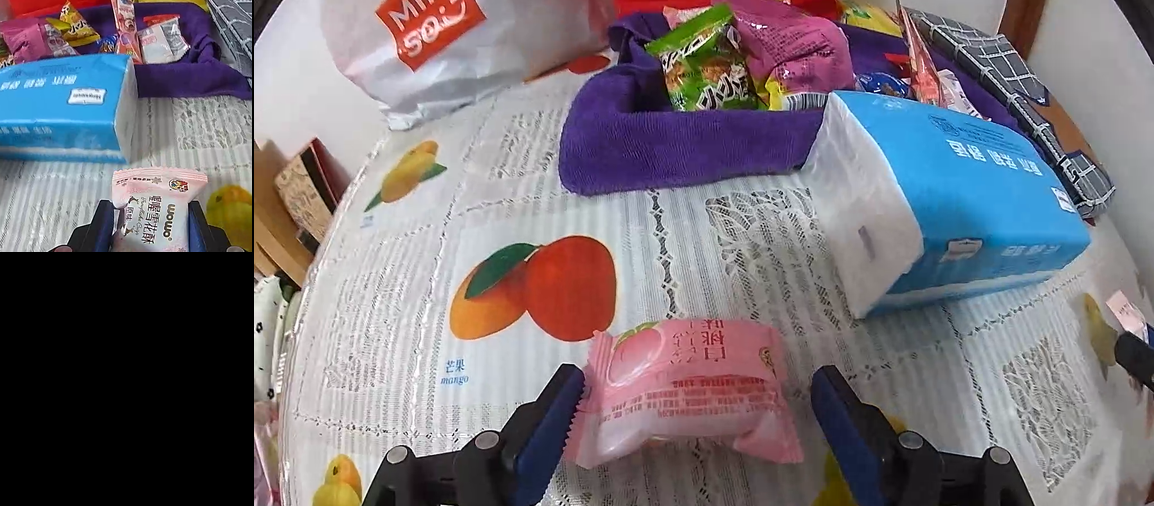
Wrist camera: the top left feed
[request] How far from the camera would you say the pale pink snack pack at (158,231) is? In meters, please.
[reply] 0.098
[request] Estimate the distance that separates the blue tissue pack at (56,108) and the pale pink snack pack at (158,231). In meters, please.
[reply] 0.111
[request] Distance of the spot at pixel (226,51) relative to the spot at pixel (228,3)? In meters, please.
[reply] 0.072
[request] Can you tell how much farther the camera is from the spot at pixel (226,51) than from the blue tissue pack at (56,108)? In meters, please.
[reply] 0.128
[request] Compared with the spot at pixel (222,8), is the spot at pixel (18,210) farther from the camera?
[reply] no
[request] Which is nearer to us in this shot, the spot at pixel (251,143) or the spot at pixel (228,3)?
[reply] spot at pixel (251,143)
[request] Quick one: depth of the spot at pixel (4,103)? In meters, please.
[reply] 0.181
